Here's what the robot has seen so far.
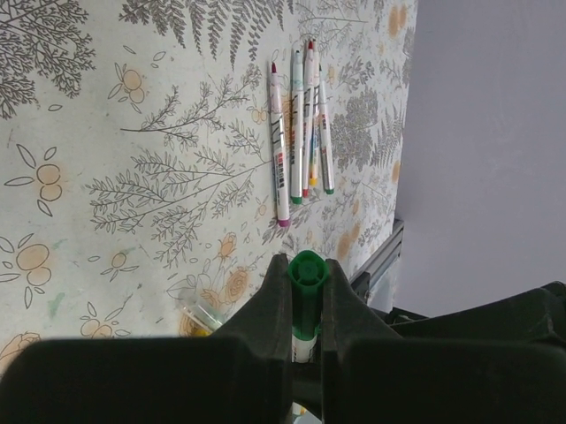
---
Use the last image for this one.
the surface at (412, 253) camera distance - 76.4 cm
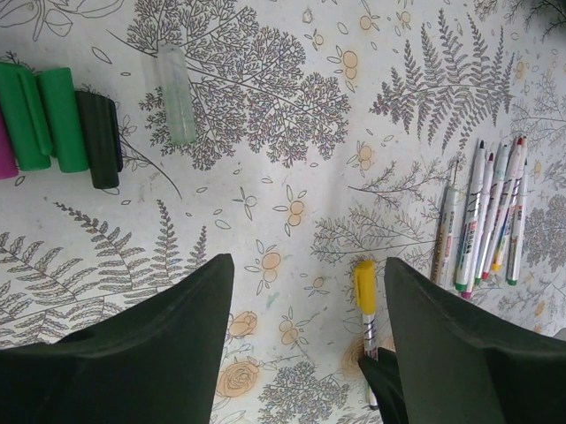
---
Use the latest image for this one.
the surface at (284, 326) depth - 25.6 cm
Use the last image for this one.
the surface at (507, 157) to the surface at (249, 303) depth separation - 7.8 cm
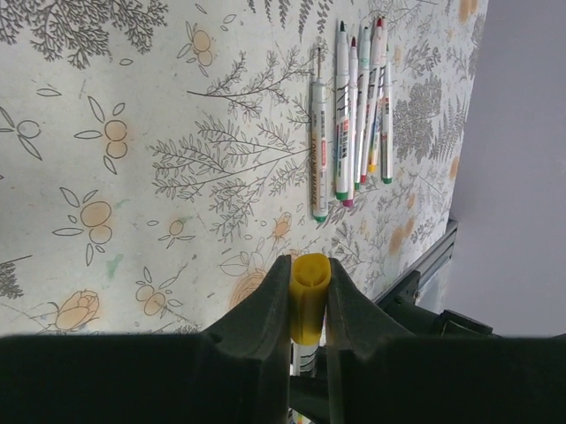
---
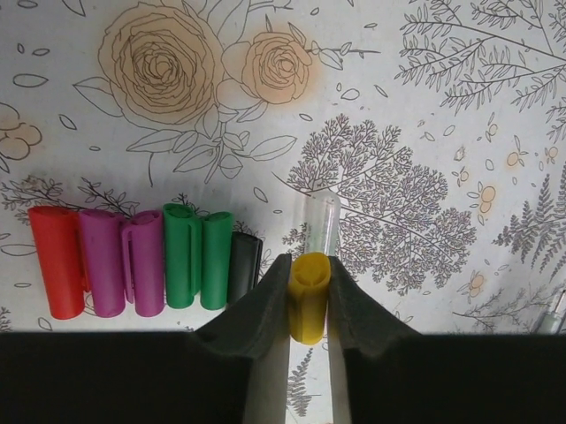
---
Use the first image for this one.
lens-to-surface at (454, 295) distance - 73.7 cm
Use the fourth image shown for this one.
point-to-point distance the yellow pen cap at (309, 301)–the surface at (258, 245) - 5.2 cm
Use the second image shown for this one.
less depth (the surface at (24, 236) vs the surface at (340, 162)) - The surface at (24, 236)
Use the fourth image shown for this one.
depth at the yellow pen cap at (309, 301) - 11.2 cm
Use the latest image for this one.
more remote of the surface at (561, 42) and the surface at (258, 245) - The surface at (561, 42)
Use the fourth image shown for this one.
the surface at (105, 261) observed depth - 13.9 cm
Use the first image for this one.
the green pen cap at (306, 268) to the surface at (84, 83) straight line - 13.4 cm
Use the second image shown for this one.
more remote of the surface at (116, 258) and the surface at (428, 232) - The surface at (428, 232)
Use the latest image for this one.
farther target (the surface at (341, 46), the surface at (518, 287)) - The surface at (518, 287)
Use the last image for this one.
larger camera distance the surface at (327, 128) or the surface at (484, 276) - The surface at (484, 276)
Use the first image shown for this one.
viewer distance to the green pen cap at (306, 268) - 12.3 cm
